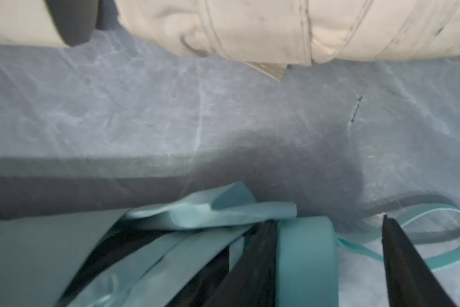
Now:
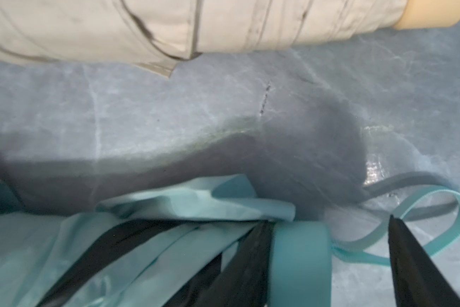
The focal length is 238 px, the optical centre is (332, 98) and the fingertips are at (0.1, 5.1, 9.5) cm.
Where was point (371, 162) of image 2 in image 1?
[448, 177]
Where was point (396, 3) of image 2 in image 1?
out of view
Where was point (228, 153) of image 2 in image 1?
[316, 158]
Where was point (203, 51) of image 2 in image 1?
[340, 57]
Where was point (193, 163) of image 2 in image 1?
[283, 167]
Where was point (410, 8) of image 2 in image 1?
out of view
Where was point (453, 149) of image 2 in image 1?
out of view
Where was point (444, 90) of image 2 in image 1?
out of view
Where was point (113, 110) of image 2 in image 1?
[217, 110]
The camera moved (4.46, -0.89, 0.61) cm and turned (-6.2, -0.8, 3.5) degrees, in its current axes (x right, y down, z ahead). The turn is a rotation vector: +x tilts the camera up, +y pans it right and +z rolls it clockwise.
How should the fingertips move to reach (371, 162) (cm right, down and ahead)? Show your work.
Same point in image 1: (448, 177)
Lens distortion: small
With the camera's turn undone = (448, 177) rotated by (6.2, 0.8, -3.5) degrees = (453, 143)
Disparity in x = 453 − 371 = 82 px
Pixels from centre = 453 − 332 = 121 px
Depth = (focal length × move right − pixels from centre × move ahead) / disparity = (238 × 4.46 − 121 × 0.61) / 82 = (1061.48 − 73.81) / 82 = 987.67 / 82 = 12.0 cm
Right of the camera ≈ 2.0 cm
Down from the camera ≈ 3.0 cm
Offset = (right, down, depth) − fingertips = (2.0, 3.0, 12.0) − (0.1, 5.1, 9.5) = (1.9, -2.1, 2.5) cm
Is that point where the fingertips would close? no
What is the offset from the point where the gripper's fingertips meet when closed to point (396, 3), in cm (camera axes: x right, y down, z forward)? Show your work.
Same point in image 1: out of view, so can't triangulate
Estimated depth ≈ 7.8 cm
Right of the camera ≈ 2.1 cm
Down from the camera ≈ -2.9 cm
Offset = (right, down, depth) − fingertips = (2.1, -2.9, 7.8) − (0.1, 5.1, 9.5) = (2.0, -8.0, -1.7) cm
Is that point where the fingertips would close? no
